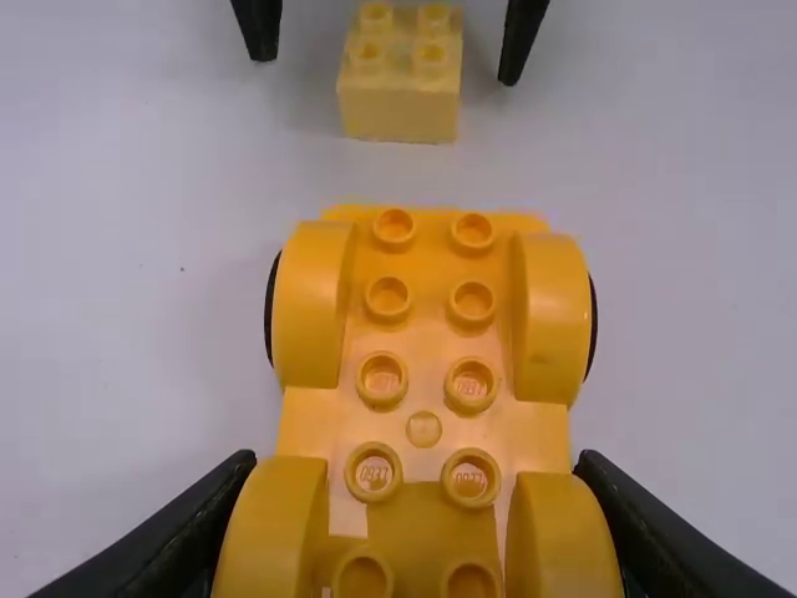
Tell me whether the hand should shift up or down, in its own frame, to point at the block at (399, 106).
up
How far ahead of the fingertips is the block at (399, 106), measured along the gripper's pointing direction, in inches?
2.7in
